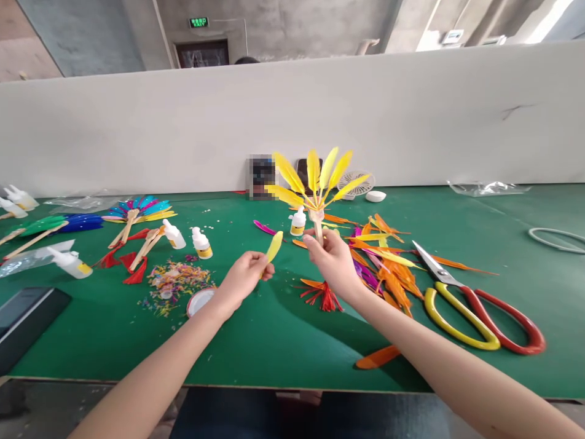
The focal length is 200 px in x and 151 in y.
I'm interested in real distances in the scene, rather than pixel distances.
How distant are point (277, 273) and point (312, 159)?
25.9 centimetres

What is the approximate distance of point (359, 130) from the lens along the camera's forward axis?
73.5cm

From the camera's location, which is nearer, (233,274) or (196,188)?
(233,274)

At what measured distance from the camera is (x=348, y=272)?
0.879ft

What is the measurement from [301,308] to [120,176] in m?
0.778

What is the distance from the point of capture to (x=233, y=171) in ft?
2.137

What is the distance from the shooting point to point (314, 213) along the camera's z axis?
1.010 feet

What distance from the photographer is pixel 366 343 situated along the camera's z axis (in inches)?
10.93

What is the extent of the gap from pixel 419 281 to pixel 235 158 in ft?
2.078

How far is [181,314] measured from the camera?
272 mm

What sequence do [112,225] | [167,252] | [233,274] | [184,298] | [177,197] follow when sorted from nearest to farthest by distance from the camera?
[233,274] < [184,298] < [167,252] < [112,225] < [177,197]

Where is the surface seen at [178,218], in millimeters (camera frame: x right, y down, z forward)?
(-323, -4, 510)

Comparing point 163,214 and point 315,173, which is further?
point 163,214

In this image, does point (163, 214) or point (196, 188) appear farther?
point (196, 188)

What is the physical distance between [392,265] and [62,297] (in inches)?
22.85

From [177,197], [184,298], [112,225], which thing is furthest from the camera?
[177,197]

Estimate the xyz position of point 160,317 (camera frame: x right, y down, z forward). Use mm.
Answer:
(-200, 200, 264)

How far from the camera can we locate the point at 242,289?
0.832 ft

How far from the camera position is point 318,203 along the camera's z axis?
310 mm

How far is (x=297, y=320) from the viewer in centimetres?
28.9

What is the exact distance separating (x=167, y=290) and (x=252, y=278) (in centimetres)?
17.1

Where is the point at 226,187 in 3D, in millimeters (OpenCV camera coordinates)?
(-223, -144, 641)

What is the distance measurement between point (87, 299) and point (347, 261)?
0.435 metres
